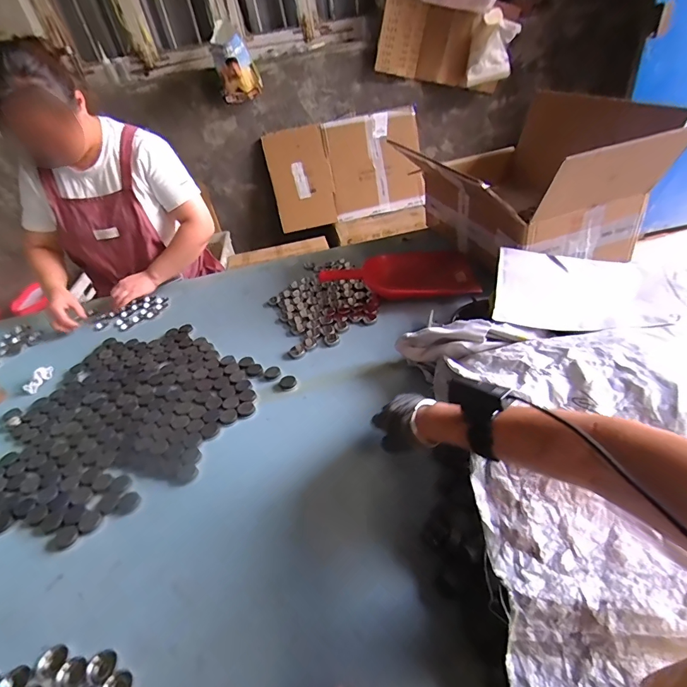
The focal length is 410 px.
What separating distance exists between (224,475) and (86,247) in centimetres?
88.2

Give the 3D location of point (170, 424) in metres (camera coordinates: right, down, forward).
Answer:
(-0.331, 0.155, 0.785)

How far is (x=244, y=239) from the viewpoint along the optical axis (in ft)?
8.080

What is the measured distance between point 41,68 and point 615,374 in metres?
1.240

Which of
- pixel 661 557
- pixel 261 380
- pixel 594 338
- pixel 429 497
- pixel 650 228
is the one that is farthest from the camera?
pixel 650 228

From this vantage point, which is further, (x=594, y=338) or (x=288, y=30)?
(x=288, y=30)

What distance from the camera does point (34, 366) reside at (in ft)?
3.342

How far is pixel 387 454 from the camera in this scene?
2.064 feet

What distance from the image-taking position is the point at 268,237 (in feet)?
8.085

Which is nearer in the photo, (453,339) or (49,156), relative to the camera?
(453,339)

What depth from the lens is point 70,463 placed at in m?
0.745

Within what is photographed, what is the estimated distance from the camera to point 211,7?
6.131ft

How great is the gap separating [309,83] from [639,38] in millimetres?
1507

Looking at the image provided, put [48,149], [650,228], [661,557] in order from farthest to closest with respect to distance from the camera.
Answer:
[650,228], [48,149], [661,557]

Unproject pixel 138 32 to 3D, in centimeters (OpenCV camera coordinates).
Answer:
(-94.0, -142.7, 188.4)

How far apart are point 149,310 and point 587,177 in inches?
45.88

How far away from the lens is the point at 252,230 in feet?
7.951

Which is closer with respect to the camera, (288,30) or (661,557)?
(661,557)

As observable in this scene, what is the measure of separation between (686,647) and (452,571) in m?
0.222

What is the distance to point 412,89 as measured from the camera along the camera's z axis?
2126 mm

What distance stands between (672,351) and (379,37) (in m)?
2.064

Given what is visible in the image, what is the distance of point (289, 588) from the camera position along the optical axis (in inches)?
22.01

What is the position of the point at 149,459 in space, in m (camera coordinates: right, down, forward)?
(-0.341, 0.205, 0.722)
